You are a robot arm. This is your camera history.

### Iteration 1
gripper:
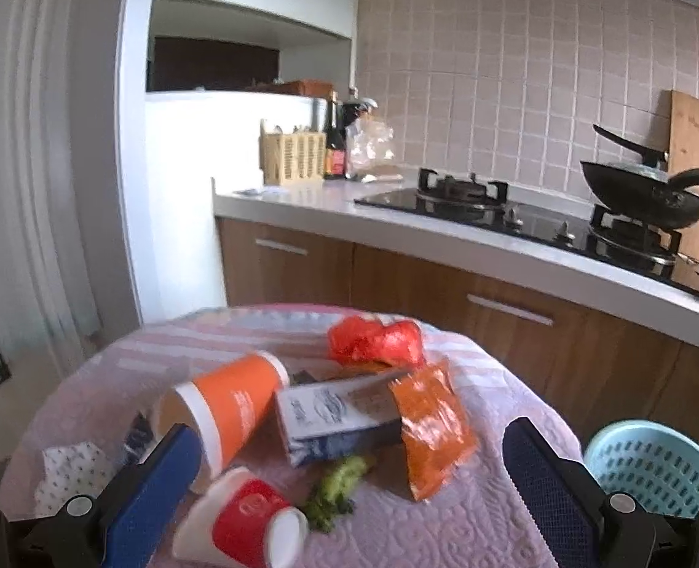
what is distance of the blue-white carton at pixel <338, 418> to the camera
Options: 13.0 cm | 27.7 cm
27.7 cm

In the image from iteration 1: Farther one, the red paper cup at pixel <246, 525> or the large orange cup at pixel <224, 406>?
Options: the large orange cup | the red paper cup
the large orange cup

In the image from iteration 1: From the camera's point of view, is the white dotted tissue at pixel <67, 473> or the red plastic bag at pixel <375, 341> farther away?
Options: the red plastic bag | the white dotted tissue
the red plastic bag


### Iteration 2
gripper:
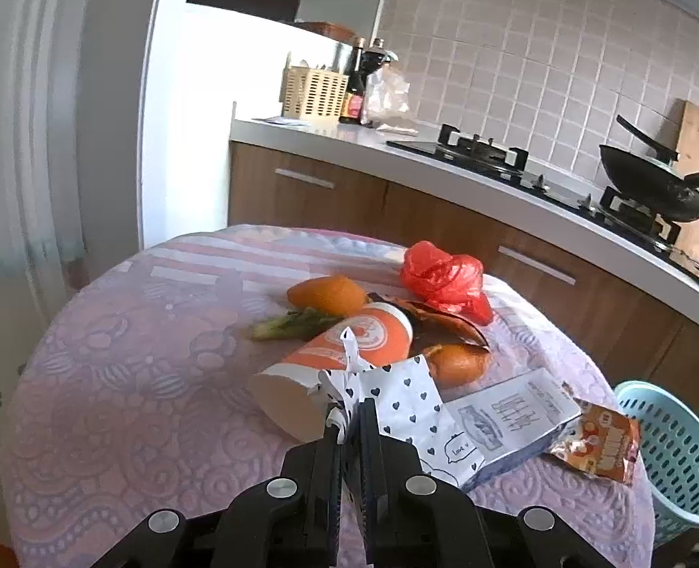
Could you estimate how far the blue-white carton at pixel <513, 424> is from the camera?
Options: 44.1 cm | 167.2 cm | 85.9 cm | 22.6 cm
22.6 cm

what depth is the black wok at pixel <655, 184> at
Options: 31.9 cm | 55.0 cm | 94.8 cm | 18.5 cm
55.0 cm

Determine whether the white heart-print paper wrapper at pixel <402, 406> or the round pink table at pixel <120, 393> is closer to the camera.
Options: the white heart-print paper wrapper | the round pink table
the white heart-print paper wrapper


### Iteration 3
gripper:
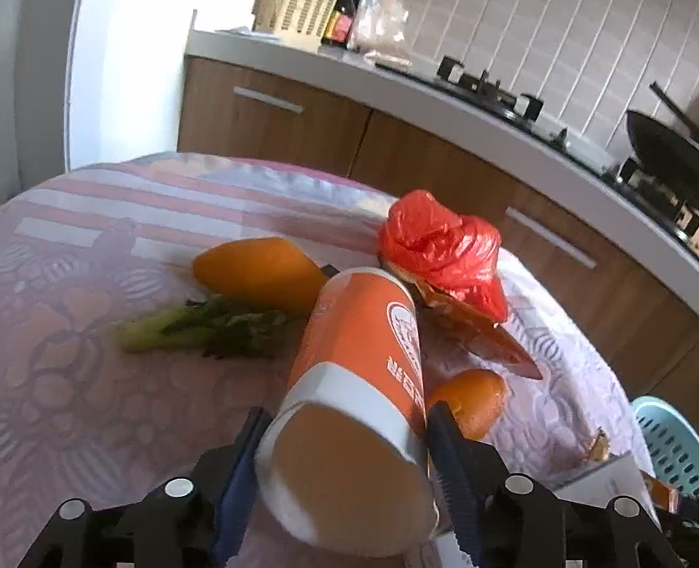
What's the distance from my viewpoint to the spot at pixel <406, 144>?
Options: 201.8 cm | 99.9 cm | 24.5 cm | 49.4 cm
49.4 cm

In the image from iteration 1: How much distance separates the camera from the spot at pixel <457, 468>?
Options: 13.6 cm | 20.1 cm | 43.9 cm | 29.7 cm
29.7 cm

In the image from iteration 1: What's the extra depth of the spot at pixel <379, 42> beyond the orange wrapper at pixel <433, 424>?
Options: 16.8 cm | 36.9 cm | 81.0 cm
81.0 cm

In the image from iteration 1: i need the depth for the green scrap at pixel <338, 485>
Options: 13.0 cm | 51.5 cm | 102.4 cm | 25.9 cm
25.9 cm

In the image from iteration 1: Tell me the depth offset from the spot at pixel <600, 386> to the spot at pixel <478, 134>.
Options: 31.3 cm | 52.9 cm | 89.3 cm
52.9 cm

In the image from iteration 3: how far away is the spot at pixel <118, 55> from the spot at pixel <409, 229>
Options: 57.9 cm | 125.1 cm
57.9 cm

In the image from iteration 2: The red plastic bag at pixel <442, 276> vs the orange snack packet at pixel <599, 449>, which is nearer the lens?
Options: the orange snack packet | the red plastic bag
the orange snack packet

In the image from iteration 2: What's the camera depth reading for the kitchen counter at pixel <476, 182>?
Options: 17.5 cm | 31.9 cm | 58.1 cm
58.1 cm

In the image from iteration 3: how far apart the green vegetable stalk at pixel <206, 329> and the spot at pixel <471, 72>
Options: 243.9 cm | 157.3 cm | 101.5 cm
101.5 cm

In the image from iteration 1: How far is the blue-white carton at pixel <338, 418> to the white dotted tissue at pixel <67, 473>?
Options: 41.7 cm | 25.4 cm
25.4 cm

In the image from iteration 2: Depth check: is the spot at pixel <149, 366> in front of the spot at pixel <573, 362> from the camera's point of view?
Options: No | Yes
Yes

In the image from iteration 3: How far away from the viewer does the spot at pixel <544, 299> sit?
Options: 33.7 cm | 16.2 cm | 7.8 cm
33.7 cm

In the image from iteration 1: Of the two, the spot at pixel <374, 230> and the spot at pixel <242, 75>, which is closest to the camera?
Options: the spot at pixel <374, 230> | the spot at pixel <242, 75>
the spot at pixel <374, 230>

